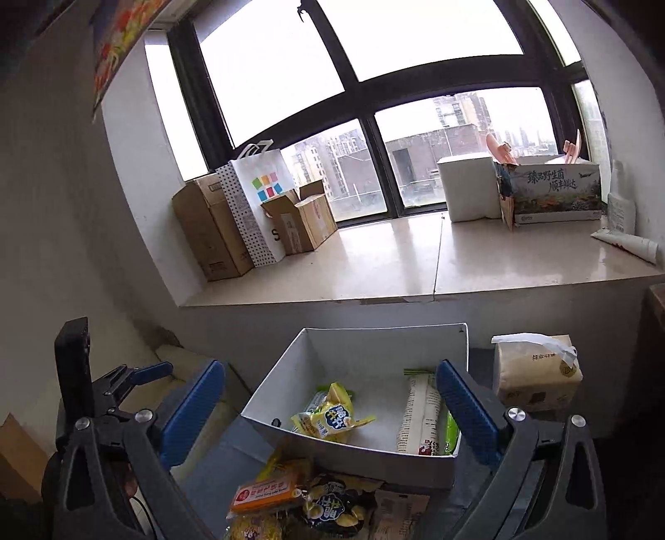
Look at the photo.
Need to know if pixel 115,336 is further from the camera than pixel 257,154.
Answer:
yes
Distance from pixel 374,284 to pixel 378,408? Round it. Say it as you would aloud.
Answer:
twenty-four centimetres
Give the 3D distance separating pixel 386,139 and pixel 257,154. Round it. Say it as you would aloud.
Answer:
forty-eight centimetres
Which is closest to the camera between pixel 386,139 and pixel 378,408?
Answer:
pixel 378,408
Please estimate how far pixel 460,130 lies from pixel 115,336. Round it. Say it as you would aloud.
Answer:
one hundred seventy-eight centimetres
